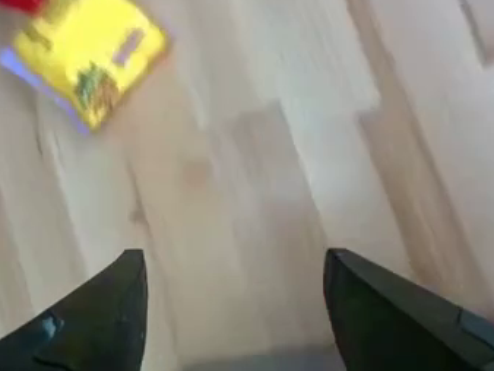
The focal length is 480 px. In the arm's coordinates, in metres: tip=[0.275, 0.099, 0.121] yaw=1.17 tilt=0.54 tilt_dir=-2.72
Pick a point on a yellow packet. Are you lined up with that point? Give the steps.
Yellow packet: at (91, 44)
Going straight down, the gripper lands at: (333, 234)
Error right in the picture: about -0.119 m
Error up in the picture: about 0.096 m
Picture right, in the arm's axes = (cos(yaw), sin(yaw)) = (cos(1.17), sin(1.17)) = (0.390, 0.921)
Picture up, in the arm's axes = (-sin(yaw), cos(yaw)) = (-0.921, 0.390)
Move = error right * picture right + error up * picture up = -0.119 * (0.390, 0.921) + 0.096 * (-0.921, 0.390) = (-0.135, -0.072) m
Target = tip + move = (0.275, 0.099) + (-0.135, -0.072) = (0.140, 0.027) m
Length of the move = sqrt((-0.135)^2 + (-0.072)^2) = 0.153 m
Lined up (within 0.02 m)? 0.153 >= 0.02, so no
